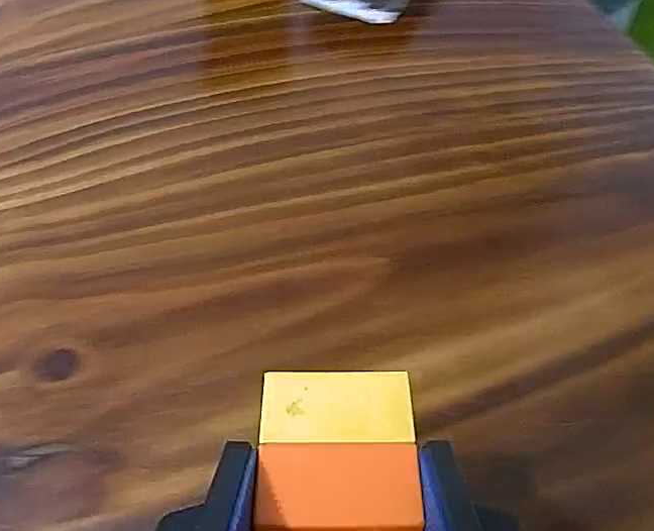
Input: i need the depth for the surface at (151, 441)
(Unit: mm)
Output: 215mm
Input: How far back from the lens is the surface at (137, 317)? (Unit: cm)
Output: 25cm
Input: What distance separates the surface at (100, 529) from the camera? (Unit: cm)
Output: 19cm
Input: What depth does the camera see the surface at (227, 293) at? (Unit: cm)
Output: 26cm
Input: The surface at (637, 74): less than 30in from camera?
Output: yes
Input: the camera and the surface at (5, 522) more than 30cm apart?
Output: no
